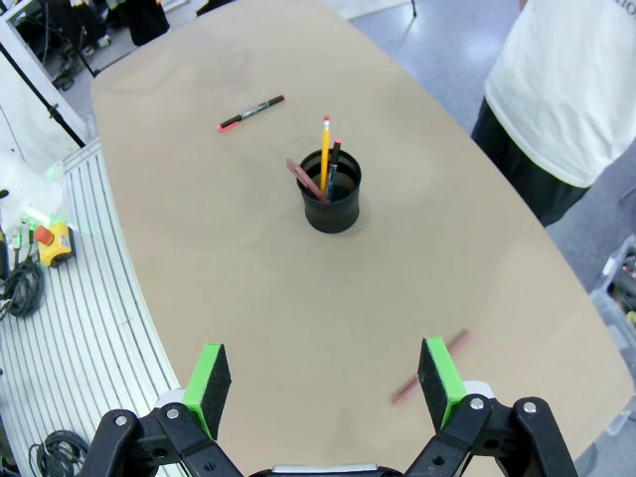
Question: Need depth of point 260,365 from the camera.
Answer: 47.0 cm

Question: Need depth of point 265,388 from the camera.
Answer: 45.9 cm

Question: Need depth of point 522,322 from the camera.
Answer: 45.8 cm

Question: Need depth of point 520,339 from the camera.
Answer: 45.0 cm

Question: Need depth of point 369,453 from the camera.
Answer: 41.7 cm

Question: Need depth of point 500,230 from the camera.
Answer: 50.9 cm

